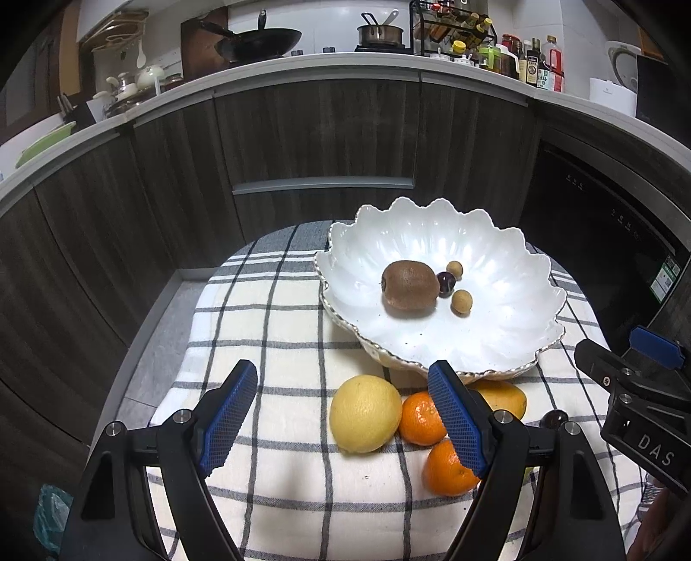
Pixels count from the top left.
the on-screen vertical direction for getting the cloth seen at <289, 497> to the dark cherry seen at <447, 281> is up
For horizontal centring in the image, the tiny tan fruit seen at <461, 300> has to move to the left.
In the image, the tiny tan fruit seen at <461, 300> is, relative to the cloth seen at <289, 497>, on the right.
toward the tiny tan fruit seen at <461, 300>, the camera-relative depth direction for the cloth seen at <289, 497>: farther
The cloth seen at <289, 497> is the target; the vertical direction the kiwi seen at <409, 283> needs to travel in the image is down.
